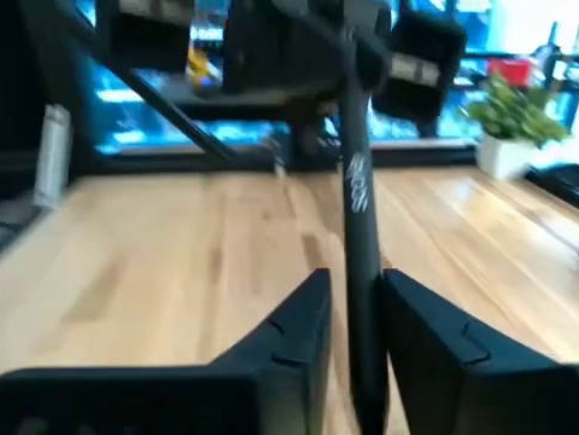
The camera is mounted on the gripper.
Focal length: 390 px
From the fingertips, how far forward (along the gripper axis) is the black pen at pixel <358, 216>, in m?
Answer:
around 0.009 m
